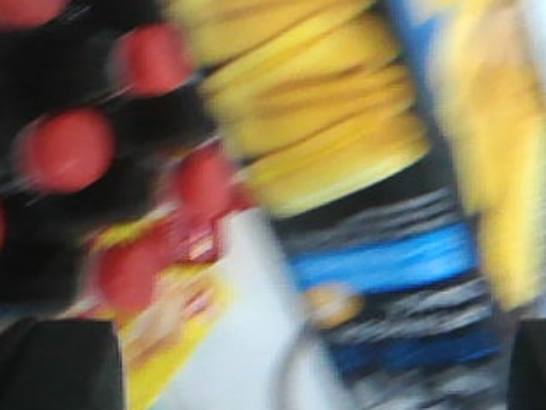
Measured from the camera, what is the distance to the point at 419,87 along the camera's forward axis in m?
0.138

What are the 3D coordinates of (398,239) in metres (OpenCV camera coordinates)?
(0.022, 0.006, 0.151)

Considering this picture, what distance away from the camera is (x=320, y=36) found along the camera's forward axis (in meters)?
0.135

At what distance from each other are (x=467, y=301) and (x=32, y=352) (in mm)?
80

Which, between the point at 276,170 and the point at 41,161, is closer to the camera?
the point at 276,170

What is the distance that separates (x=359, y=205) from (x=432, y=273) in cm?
1.8

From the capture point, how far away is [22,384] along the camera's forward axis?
99 mm

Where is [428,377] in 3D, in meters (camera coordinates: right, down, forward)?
(0.030, 0.033, 0.167)

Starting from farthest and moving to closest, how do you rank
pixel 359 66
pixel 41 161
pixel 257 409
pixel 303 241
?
pixel 257 409 → pixel 41 161 → pixel 303 241 → pixel 359 66

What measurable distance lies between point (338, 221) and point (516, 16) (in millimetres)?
76

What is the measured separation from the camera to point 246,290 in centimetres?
68.7

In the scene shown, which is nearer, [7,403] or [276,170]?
[7,403]

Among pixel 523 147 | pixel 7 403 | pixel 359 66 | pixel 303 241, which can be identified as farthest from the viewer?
pixel 523 147

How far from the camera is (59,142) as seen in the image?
36.6cm

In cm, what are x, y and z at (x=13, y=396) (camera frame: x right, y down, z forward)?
(-2.8, 2.0, 9.7)

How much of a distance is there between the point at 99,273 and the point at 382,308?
26.3cm

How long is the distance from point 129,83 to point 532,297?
0.279 m

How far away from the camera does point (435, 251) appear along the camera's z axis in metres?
0.151

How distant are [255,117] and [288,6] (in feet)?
0.070

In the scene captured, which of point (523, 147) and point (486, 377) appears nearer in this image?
point (486, 377)

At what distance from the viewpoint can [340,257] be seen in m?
0.157

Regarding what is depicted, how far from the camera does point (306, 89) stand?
14.0 centimetres

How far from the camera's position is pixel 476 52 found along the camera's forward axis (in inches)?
6.51
